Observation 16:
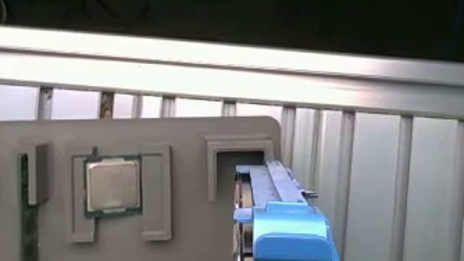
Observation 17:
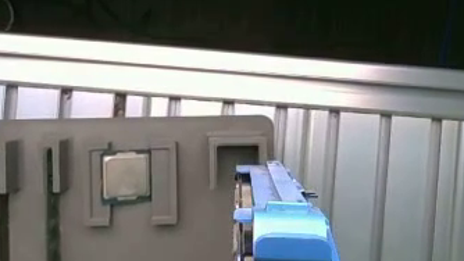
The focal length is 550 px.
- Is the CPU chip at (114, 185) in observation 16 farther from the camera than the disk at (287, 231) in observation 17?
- yes
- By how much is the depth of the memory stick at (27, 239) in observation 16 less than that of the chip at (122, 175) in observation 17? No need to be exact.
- 59 millimetres
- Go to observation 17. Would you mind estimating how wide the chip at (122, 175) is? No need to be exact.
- 33 millimetres
